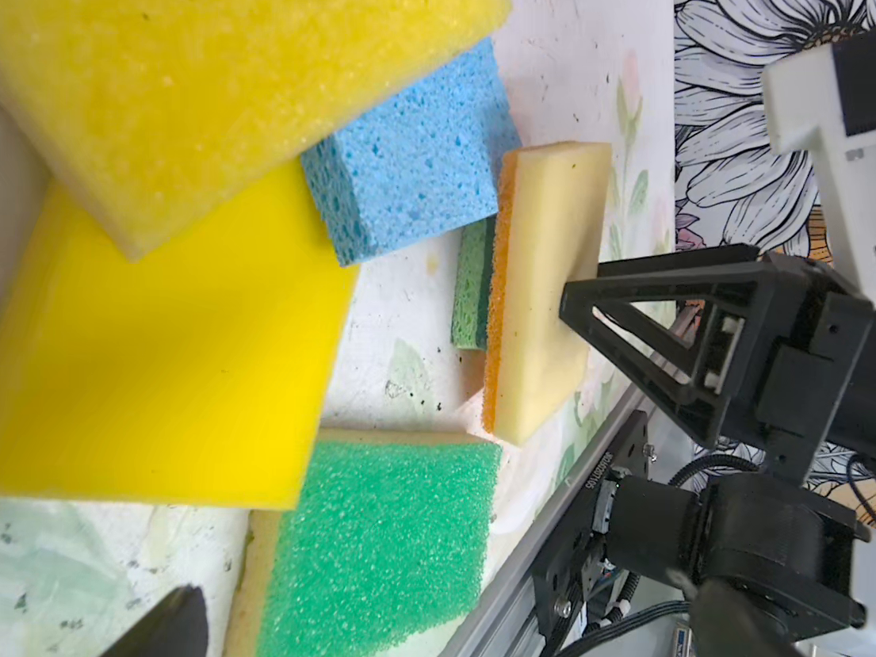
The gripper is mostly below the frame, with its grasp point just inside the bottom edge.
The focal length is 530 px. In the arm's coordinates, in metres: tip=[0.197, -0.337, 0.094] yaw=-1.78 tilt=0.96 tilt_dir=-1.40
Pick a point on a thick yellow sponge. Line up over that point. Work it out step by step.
Thick yellow sponge: pixel (183, 6)
Going straight down, the gripper lands at: (253, 507)
Offset right in the picture ~ -0.016 m
Offset up in the picture ~ 0.101 m
Picture right, in the arm's axes = (cos(yaw), sin(yaw)) = (cos(-1.78), sin(-1.78)) = (-0.208, -0.978)
Picture up, in the arm's axes = (-sin(yaw), cos(yaw)) = (0.978, -0.208)
Move = offset right * picture right + offset up * picture up = -0.016 * (-0.208, -0.978) + 0.101 * (0.978, -0.208) = (0.102, -0.005) m
Goal = tip + move = (0.197, -0.337) + (0.102, -0.005) = (0.299, -0.342) m
Distance to move = sqrt(0.102**2 + (-0.005)**2) = 0.102 m
Lined up to begin with (within 0.02 m)? 0.102 >= 0.02, so no
